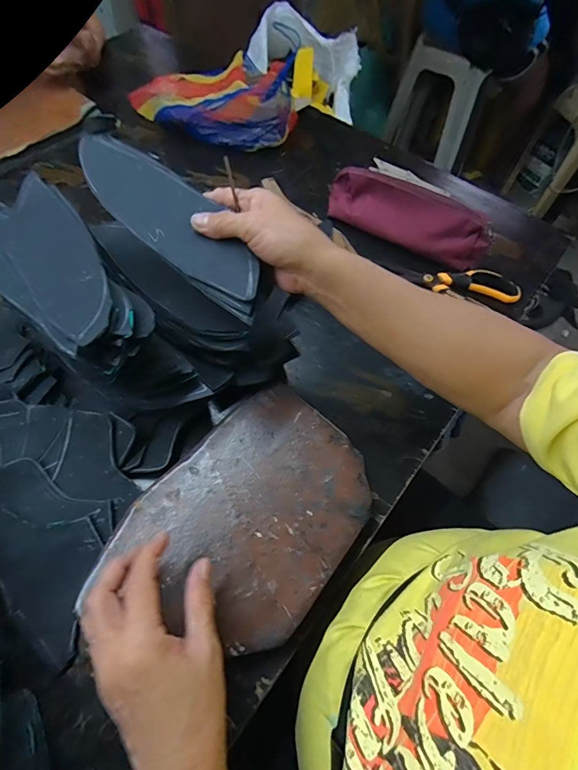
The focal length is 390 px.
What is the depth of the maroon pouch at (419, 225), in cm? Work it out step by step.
Edge pixels: (332, 182), (488, 249)
True size ≈ 23.8 cm
Size in pixels = √((488 − 332)² + (249 − 182)²) = 170 px
Depth = focal length × true size / size in pixels = 390 × 23.8 / 170 = 54.6 cm
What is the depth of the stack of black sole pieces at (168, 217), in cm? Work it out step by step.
Edge pixels: (80, 141), (258, 290)
True size ≈ 20.7 cm
Size in pixels = √((258 − 80)² + (290 − 141)²) = 232 px
Depth = focal length × true size / size in pixels = 390 × 20.7 / 232 = 34.8 cm
